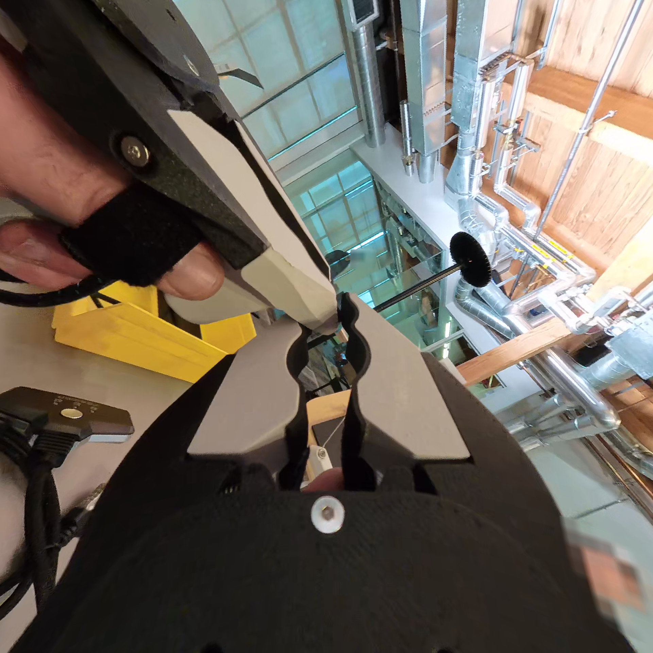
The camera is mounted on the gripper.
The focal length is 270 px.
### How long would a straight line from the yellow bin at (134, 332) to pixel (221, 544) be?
33 cm

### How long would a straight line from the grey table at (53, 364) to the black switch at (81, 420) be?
10 cm

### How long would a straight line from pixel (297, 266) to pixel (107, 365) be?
36 cm

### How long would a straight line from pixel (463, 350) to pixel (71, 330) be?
461 cm

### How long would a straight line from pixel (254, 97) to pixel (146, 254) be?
541 cm

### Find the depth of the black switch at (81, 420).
23 cm

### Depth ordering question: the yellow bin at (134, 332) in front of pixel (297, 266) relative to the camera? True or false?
false

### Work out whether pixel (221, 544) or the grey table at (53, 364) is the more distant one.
the grey table at (53, 364)

